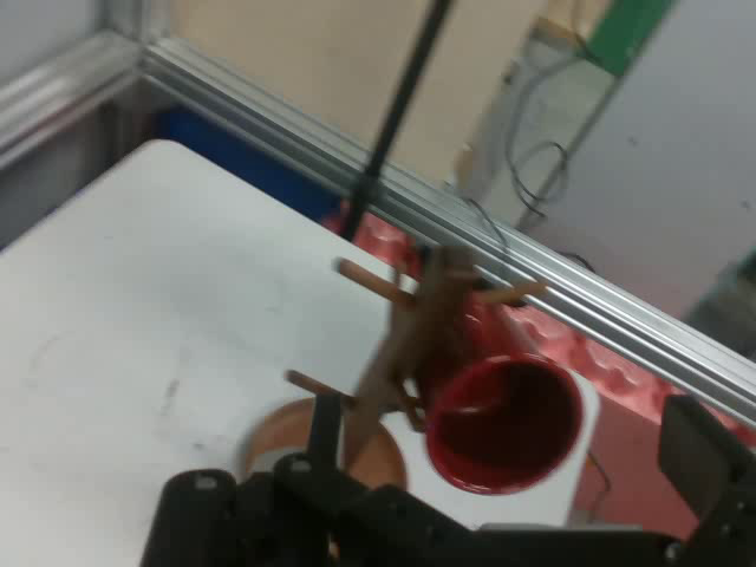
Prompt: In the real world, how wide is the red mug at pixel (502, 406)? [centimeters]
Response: 10.4 cm

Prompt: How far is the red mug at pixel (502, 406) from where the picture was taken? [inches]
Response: 19.6 in

